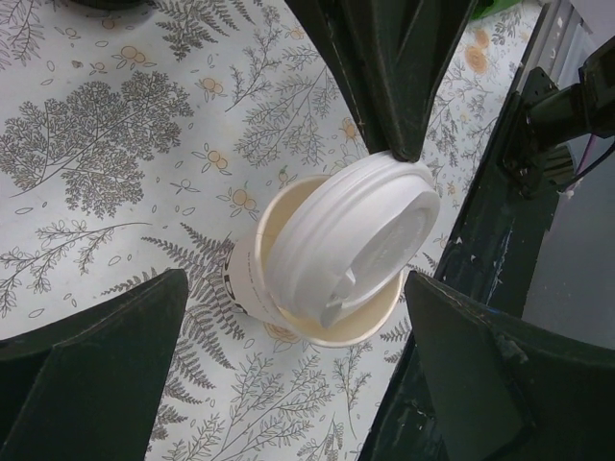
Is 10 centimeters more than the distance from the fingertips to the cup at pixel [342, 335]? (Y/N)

Y.

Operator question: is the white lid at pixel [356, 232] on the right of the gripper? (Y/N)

Y.

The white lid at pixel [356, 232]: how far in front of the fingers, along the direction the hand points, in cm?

0.6 centimeters.

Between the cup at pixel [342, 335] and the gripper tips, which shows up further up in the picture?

The gripper tips.

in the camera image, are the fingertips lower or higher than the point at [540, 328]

Higher.

